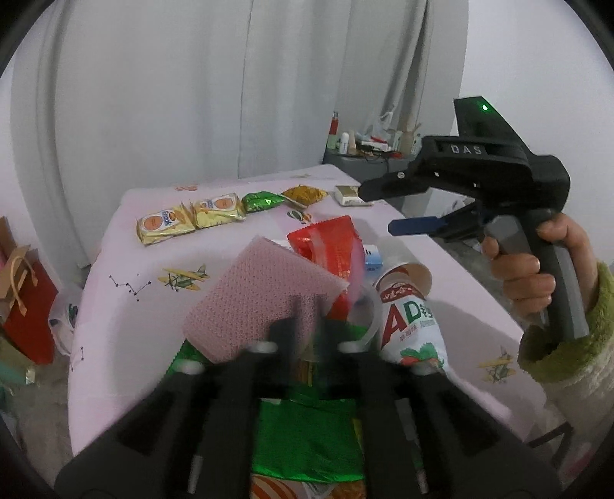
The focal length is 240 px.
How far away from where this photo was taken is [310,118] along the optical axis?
3.064 ft

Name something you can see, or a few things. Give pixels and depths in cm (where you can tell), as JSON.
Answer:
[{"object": "white AD milk bottle", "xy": [410, 318], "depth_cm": 17.7}, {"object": "gold packet", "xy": [304, 194], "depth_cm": 42.2}, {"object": "green packet", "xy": [263, 202], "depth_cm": 40.9}, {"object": "green foil wrapper", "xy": [307, 438]}, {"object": "pink foam sheet", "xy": [261, 299], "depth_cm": 15.2}, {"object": "red wrapper", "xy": [329, 241], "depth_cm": 22.0}]

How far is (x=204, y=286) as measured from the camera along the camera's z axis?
0.869 ft

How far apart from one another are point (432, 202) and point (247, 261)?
150.3cm

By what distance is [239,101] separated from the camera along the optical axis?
743mm

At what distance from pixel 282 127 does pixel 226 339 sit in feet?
2.99

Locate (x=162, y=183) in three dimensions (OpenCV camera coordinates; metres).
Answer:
(-0.554, -0.236, 0.759)

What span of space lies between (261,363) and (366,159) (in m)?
1.11

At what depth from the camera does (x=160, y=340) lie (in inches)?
7.65

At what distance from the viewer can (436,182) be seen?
137 millimetres

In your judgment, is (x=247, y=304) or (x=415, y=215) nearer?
(x=247, y=304)

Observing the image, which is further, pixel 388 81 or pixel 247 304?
pixel 388 81

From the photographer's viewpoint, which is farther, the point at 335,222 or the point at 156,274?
the point at 156,274

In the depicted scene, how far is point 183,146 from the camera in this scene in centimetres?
72.9

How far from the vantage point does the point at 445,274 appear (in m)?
0.33

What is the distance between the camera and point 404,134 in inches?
45.07

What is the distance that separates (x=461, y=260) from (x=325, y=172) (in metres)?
1.02

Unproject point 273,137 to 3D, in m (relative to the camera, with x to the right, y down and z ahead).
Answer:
(-0.140, -0.435, 0.879)
